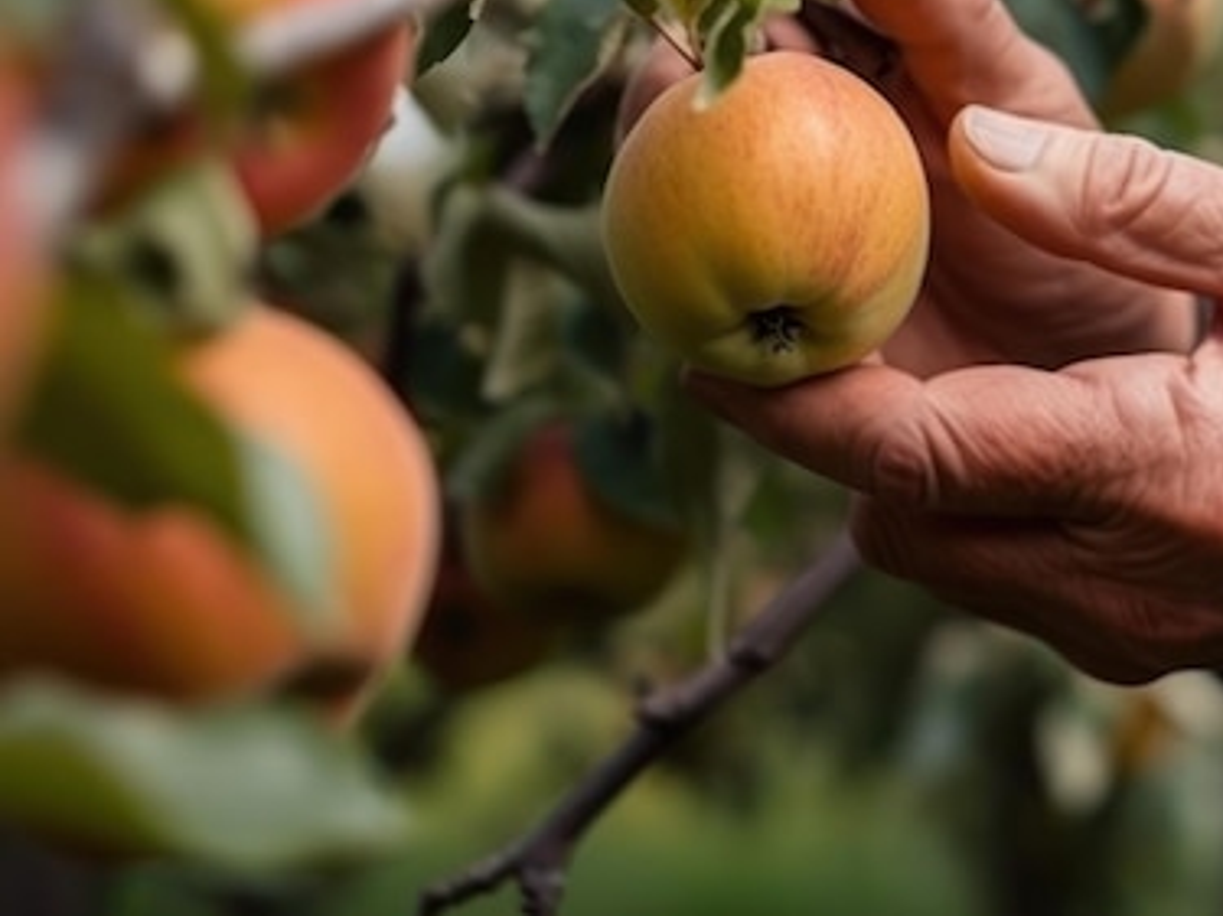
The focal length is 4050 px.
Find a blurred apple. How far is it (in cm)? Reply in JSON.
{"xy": [1162, 4], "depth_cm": 106.8}
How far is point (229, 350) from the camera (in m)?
0.607
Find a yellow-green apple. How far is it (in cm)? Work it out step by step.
Pixel: (768, 220)
Opposite edges: (624, 301), (911, 138)
Size in the image = √((911 - 624)² + (301 - 138)²) = 330 px
Physical size ≈ 6.4 cm
Distance from the camera = focal length · physical size / size in the image = 4050 · 6.4 / 330 = 78.5 cm
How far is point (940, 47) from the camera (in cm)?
88.6
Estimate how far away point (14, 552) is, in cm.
59.0
